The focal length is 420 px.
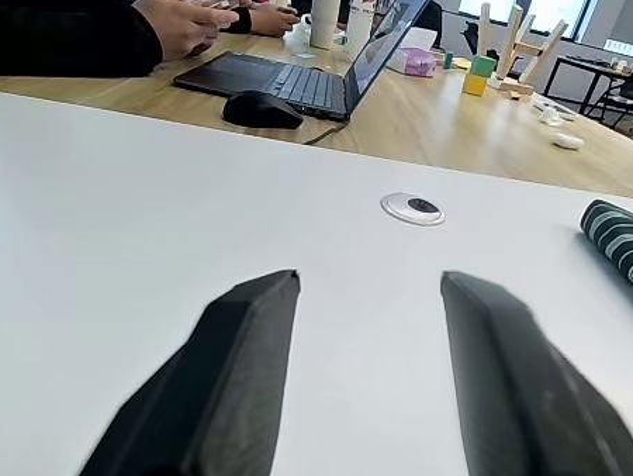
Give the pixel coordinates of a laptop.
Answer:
(317,68)

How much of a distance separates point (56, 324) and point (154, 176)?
15.5 cm

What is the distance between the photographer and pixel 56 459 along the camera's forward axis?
15.2cm

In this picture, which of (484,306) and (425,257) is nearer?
(484,306)

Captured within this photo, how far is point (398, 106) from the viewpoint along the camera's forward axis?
2.317 ft

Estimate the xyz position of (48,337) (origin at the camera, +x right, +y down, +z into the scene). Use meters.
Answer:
(-0.114, 0.043, 0.194)

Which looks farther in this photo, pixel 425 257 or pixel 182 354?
pixel 425 257

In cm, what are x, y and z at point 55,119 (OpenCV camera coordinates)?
(-22.4, -10.3, 39.2)

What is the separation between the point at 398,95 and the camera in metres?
0.773

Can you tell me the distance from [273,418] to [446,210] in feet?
1.021

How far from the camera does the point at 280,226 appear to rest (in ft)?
0.981

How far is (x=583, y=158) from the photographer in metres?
0.623

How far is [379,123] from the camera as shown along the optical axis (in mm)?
594

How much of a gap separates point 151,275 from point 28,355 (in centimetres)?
6.6

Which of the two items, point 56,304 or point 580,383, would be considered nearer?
point 580,383

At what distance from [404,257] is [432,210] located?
84mm

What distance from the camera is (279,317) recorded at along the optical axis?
86 millimetres

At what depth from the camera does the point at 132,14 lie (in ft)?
1.933
